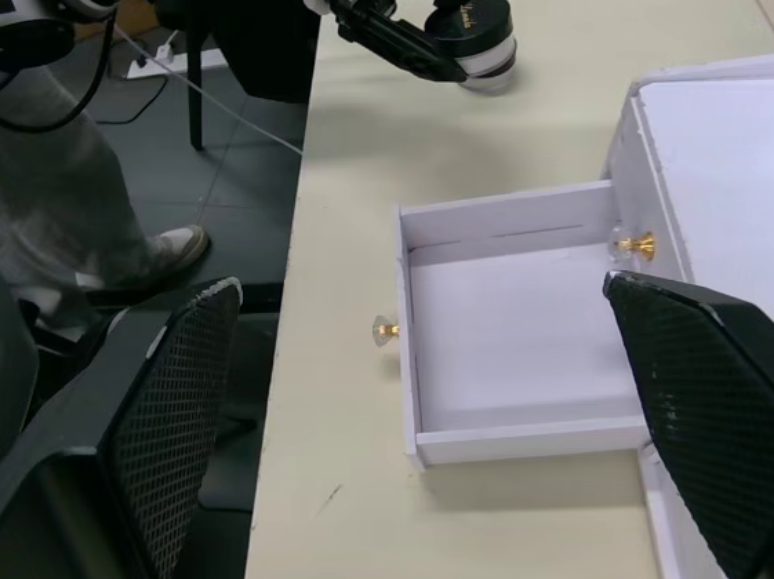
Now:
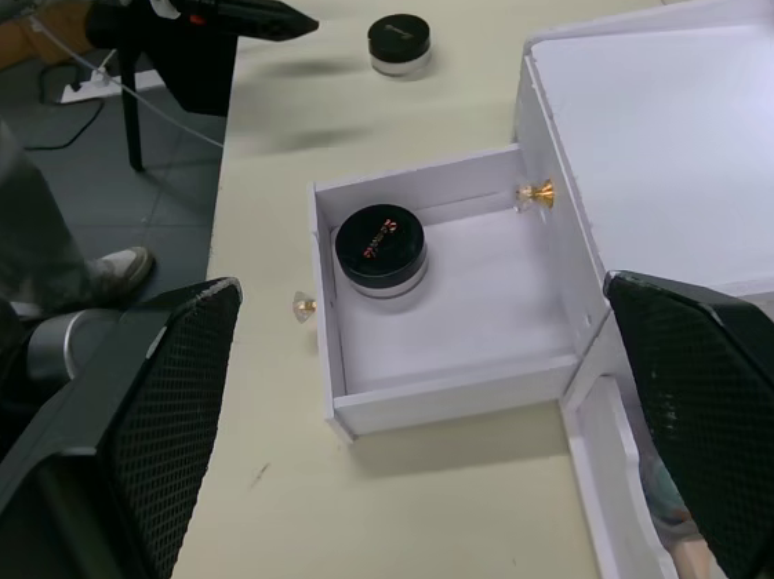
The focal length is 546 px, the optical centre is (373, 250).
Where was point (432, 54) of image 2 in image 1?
[518, 69]
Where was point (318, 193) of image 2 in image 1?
[403, 217]
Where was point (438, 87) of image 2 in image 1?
[521, 105]
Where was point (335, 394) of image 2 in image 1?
[417, 430]
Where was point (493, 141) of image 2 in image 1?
[582, 170]
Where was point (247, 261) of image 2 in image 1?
[325, 275]
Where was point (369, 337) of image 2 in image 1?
[445, 365]
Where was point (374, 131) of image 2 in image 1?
[455, 148]
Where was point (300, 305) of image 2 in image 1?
[380, 329]
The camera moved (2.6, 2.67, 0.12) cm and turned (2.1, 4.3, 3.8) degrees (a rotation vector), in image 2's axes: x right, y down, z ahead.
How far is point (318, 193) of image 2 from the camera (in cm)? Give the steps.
In image 1: (403, 217)
Lens distortion: small
Corrected for the turn = (403, 217) rotated by (-2.1, -4.3, -3.8) degrees = (360, 237)
Parallax in y = 237 - 193 = 44 px
Pixels from centre = 237 - 250 = -13 px
Depth = (focal length * move down - pixels from centre * move ahead) / parallax = (546 * 2.67 - (-13) * 0.12) / 44 = (1457.82 - (-1.56)) / 44 = 1459.38 / 44 = 33.2 cm
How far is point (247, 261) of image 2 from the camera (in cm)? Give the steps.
In image 1: (325, 275)
Lens distortion: small
Corrected for the turn = (325, 275) rotated by (-2.1, -4.3, -3.8) degrees = (286, 300)
Parallax in x = 286 - 247 = 39 px
Pixels from centre = 286 - 373 = -87 px
Depth = (focal length * move right - pixels from centre * move ahead) / parallax = (546 * 2.6 - (-87) * 0.12) / 39 = (1419.6 - (-10.44)) / 39 = 1430.04 / 39 = 36.7 cm
